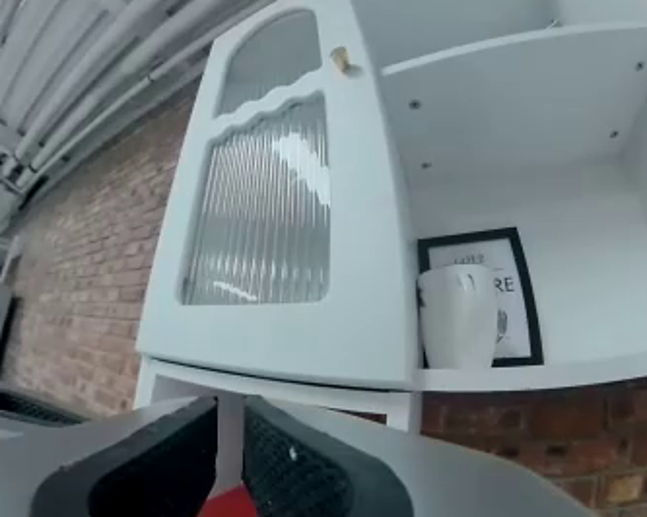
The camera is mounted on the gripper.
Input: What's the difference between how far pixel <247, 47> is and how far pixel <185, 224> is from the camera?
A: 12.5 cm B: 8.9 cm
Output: A
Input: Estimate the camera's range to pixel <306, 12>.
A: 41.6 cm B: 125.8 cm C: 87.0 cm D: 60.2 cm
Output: A
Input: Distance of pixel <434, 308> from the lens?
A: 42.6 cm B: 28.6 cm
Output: B
